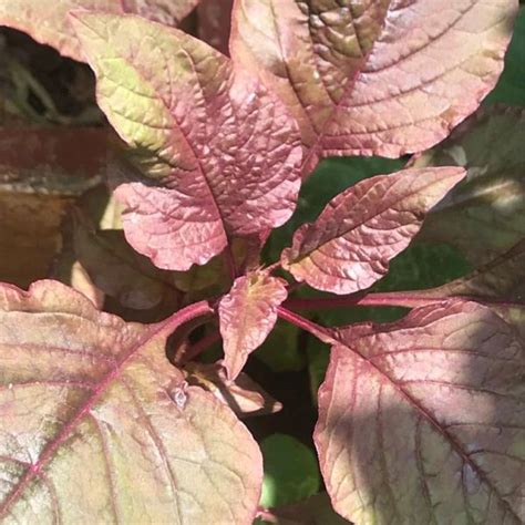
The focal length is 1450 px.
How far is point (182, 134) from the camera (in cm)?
44.9
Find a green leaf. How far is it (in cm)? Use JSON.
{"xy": [288, 471], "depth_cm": 55.5}
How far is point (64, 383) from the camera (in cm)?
43.5
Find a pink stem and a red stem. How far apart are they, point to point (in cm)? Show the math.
Pink stem: pixel (306, 325), depth ≈ 49.2 cm
Red stem: pixel (381, 301), depth ≈ 50.9 cm
Difference in the image plane ≈ 2.8 cm
Depth difference = 50.9 − 49.2 = 1.7 cm
Straight-line distance = √(difference in the image plane² + depth difference²) = √(2.8² + 1.7²) = 3.3 cm
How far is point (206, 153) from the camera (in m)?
0.458
